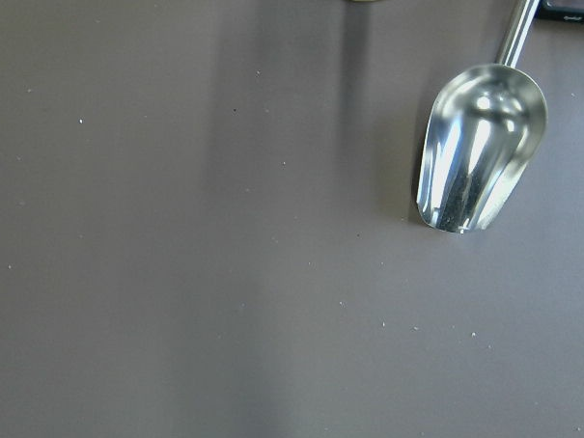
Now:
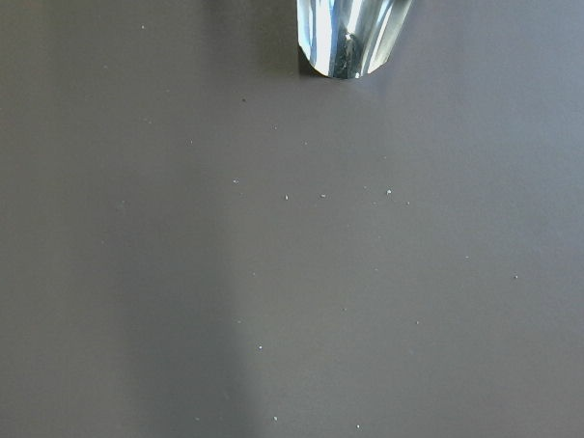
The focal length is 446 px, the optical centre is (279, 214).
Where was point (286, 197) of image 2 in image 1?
[383, 324]
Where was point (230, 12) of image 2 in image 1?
[357, 162]
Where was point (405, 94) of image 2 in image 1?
[497, 252]
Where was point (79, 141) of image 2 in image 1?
[215, 247]
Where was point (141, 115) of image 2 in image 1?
[270, 234]
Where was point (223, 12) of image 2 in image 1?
[351, 161]
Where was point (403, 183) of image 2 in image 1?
[486, 329]
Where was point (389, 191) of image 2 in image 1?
[474, 334]
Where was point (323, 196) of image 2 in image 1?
[416, 329]
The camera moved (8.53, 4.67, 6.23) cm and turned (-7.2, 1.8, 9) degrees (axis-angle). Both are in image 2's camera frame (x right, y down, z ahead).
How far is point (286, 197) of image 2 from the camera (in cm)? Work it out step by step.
Same point in image 1: (383, 324)
Lens distortion: small
Corrected for the turn = (383, 324) rotated by (7.2, -1.8, -9) degrees = (378, 250)
Shift in x = 378 - 286 = 92 px
Pixels from centre = 378 - 279 = 99 px
Depth = (focal length * move right - pixels from centre * move ahead) / shift = (446 * 8.53 - 99 * 6.23) / 92 = (3804.38 - 616.77) / 92 = 3187.61 / 92 = 34.6 cm
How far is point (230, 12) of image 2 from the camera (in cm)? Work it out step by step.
Same point in image 1: (357, 162)
Lens distortion: small
Corrected for the turn = (357, 162) rotated by (7.2, -1.8, -9) degrees = (331, 94)
Shift in x = 331 - 230 = 101 px
Pixels from centre = 331 - 279 = 52 px
Depth = (focal length * move right - pixels from centre * move ahead) / shift = (446 * 8.53 - 52 * 6.23) / 101 = (3804.38 - 323.96) / 101 = 3480.42 / 101 = 34.5 cm
